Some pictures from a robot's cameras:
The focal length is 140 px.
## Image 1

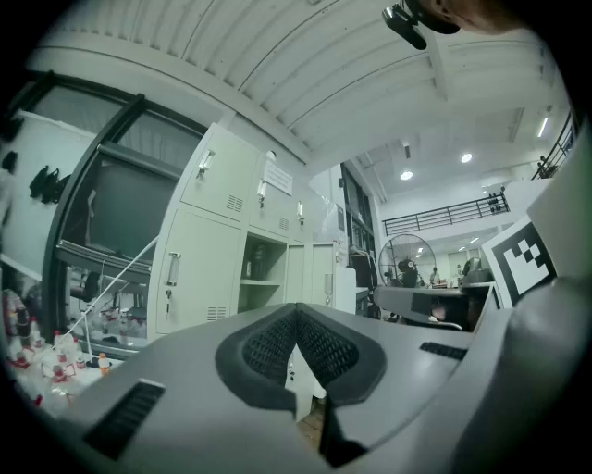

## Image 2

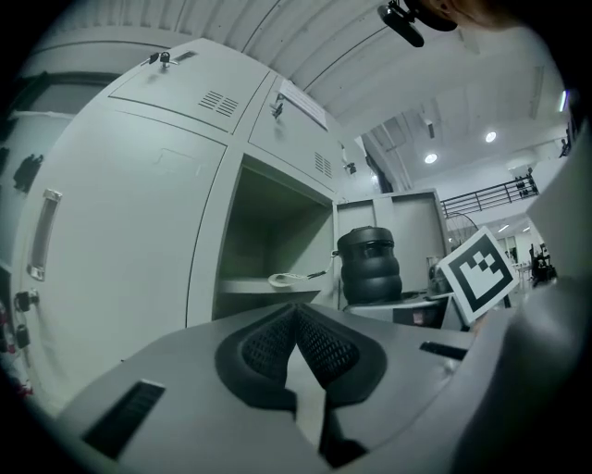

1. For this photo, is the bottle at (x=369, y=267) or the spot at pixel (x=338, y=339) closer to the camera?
spot at pixel (x=338, y=339)
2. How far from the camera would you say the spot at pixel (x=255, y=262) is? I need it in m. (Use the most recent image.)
0.600
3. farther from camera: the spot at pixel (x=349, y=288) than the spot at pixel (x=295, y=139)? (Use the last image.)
No.
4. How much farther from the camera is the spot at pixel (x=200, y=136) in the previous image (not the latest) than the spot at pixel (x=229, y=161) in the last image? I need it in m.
1.001
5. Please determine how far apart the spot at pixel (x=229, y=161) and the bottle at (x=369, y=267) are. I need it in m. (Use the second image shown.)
0.252
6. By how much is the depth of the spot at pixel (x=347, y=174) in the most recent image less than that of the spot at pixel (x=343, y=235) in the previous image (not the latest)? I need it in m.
2.062
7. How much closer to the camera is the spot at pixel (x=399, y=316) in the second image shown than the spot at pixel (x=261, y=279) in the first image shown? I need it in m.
0.596
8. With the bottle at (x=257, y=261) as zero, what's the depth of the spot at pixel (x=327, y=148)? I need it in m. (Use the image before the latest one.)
1.026
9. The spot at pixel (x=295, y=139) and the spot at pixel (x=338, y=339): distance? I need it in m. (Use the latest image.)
0.392
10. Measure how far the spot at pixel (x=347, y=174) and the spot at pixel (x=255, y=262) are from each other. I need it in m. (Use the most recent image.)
0.516
